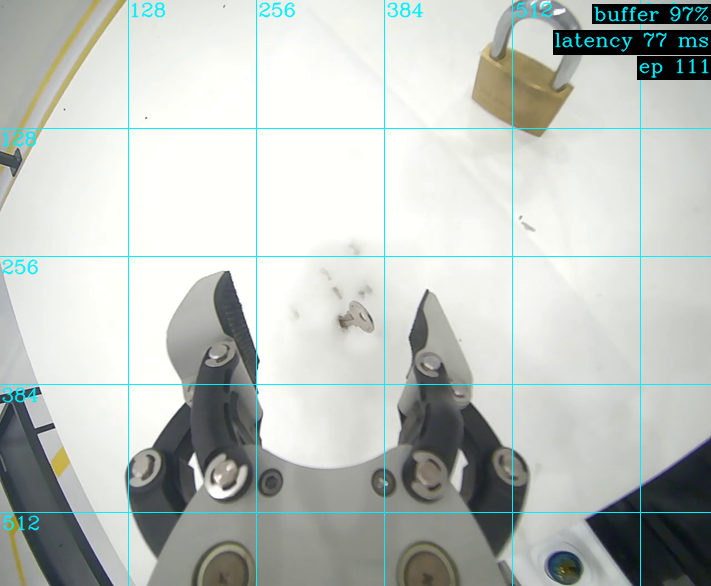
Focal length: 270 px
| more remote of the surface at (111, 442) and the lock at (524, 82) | the surface at (111, 442) |
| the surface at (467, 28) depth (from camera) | 14.8 cm |
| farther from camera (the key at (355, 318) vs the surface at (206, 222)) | the surface at (206, 222) |
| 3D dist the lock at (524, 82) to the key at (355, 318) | 14.3 cm |
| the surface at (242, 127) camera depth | 19.4 cm |
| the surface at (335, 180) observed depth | 17.0 cm |
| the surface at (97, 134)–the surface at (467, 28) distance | 34.0 cm |
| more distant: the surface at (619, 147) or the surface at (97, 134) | the surface at (97, 134) |
